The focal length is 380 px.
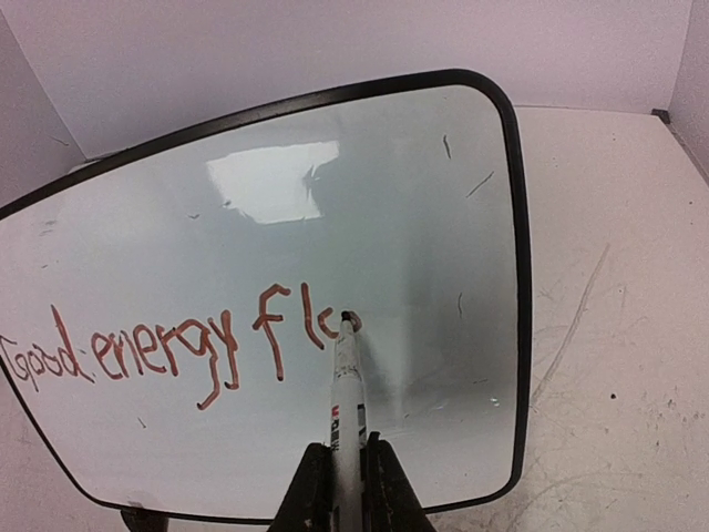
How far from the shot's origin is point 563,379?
0.750ft

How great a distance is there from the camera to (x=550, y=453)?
7.89 inches

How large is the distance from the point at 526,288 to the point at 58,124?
37.92 inches

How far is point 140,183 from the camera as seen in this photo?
13.1 cm

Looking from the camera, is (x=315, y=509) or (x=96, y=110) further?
(x=96, y=110)

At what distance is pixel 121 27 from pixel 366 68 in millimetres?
428

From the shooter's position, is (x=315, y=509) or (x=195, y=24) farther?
(x=195, y=24)

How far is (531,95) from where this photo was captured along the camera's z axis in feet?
1.561

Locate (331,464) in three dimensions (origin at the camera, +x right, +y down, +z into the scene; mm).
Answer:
(-4, 47, 82)

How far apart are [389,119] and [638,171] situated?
0.386m

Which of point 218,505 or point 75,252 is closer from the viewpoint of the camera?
point 75,252

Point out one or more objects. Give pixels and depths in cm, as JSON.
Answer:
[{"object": "marker", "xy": [348, 382], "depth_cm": 11.4}]

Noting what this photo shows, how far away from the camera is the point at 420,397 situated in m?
0.152

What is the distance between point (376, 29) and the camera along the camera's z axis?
17.79 inches

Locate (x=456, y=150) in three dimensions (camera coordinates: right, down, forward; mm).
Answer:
(37, -40, 121)

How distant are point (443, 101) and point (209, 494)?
0.227 meters

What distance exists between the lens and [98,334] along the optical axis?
6.10 inches

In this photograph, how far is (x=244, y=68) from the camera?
1.747ft
